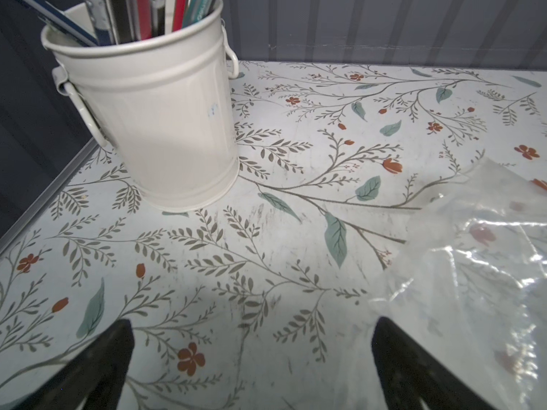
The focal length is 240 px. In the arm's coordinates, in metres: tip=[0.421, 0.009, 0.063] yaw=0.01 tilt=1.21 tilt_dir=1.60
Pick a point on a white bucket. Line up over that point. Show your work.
White bucket: pixel (153, 86)
Where the gripper would land: (257, 357)
Offset right in the image ≈ -0.045 m
Offset up in the image ≈ 0.091 m
Image right, in the arm's axes = (cos(yaw), sin(yaw)) = (cos(0.01), sin(0.01)) = (1.000, 0.010)
Image up, in the arm's axes = (-sin(yaw), cos(yaw)) = (-0.010, 1.000)
Move = offset right · image right + offset up · image up = -0.045 · (1.000, 0.010) + 0.091 · (-0.010, 1.000) = (-0.046, 0.091) m
Goal = tip + move = (0.421, 0.009) + (-0.046, 0.091) = (0.375, 0.100) m
Distance to move = √((-0.046)² + 0.091²) = 0.102 m
Lined up before moving (within 0.02 m)? 0.102 ≥ 0.02, so no
